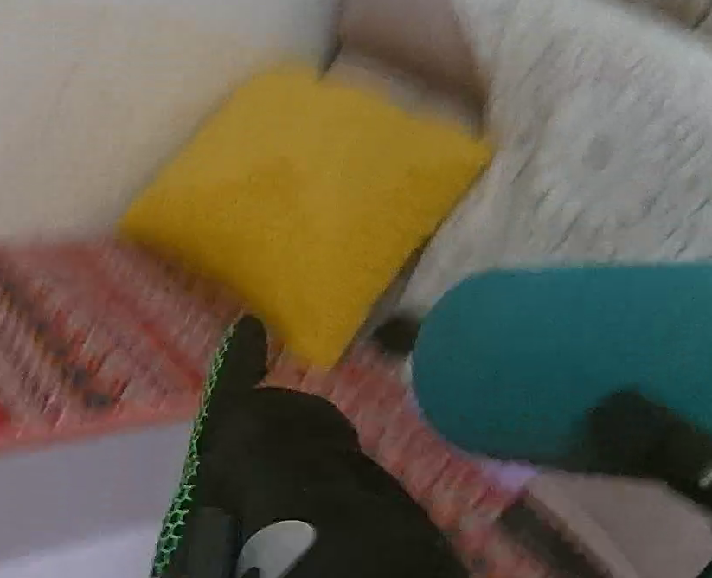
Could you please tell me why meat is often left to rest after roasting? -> Resting lets the juices settle back through the meat, so fewer run out when it is carved.
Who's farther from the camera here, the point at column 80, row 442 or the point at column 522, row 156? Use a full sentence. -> Of the point at column 80, row 442 and the point at column 522, row 156, the more remote from the camera is the point at column 522, row 156.
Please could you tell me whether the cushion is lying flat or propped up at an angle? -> The cushion appears to be propped up at an angle.
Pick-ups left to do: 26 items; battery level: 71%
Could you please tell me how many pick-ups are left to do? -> There are 26 items left to pick up.
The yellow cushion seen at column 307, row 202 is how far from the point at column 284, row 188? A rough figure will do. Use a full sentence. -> Between the point at column 284, row 188 and the yellow cushion seen at column 307, row 202, the distance is 0.04 m.
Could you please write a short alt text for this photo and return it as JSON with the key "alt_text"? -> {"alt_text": "Blurry wrist-camera view of a yellow cushion on a red patterned fabric, with a rounded teal object and black gripper parts in front."}
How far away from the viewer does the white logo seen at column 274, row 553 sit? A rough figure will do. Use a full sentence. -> From the look of it, the white logo seen at column 274, row 553 is 0.09 m from the camera.
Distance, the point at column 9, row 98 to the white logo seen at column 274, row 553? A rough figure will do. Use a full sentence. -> Taking depth into account, the point at column 9, row 98 and the white logo seen at column 274, row 553 are 0.70 m apart.
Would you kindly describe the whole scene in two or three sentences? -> A yellow cushion rests on a red patterned fabric, next to a pale textured cloth. In the foreground there are black gripper-like parts, one with a green mesh edge, and a rounded teal object at the right. The picture is somewhat blurred, as though the camera was moving.
